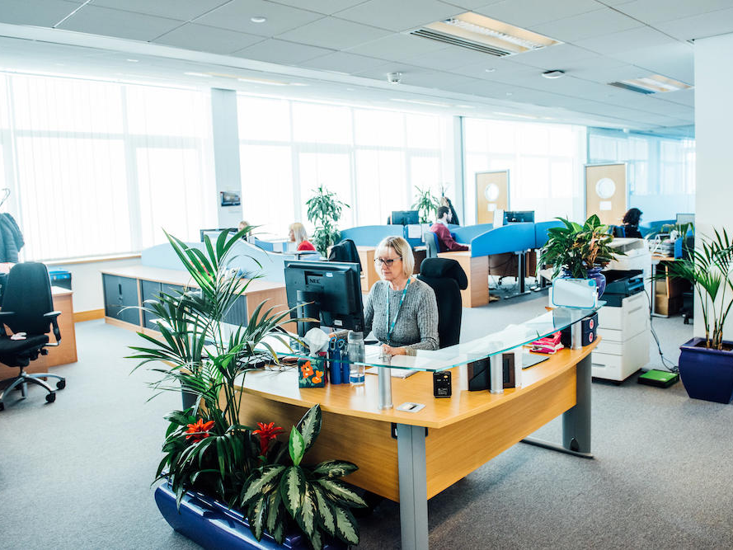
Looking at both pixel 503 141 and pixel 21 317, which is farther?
pixel 503 141

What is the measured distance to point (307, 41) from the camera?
15.5 feet

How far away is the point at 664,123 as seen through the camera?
468 inches

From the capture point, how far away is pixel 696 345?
13.5 feet

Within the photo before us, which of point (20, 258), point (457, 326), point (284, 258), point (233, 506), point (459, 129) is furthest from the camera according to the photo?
point (459, 129)

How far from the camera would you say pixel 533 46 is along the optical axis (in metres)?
5.16

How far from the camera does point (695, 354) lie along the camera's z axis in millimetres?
3972

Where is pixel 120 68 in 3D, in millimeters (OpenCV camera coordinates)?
(-2601, -2193, 6328)

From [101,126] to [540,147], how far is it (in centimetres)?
992

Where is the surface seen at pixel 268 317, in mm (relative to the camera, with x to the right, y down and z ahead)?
(-409, 179, 2480)

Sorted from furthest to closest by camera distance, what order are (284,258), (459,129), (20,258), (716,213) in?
(459,129) > (20,258) > (284,258) > (716,213)

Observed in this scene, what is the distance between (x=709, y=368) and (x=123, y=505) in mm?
3674

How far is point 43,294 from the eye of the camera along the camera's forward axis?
15.2 feet

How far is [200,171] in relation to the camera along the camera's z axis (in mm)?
8604

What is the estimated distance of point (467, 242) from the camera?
9.47m

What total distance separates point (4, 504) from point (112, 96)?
6098 mm

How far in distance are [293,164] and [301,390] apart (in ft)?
24.9

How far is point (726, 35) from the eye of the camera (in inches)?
165

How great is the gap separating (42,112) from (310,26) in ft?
15.2

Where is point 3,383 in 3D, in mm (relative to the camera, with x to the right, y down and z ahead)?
(-3022, 901, 5007)

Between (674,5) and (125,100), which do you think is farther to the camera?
(125,100)

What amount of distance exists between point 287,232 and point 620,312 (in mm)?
6303

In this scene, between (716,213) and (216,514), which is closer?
(216,514)
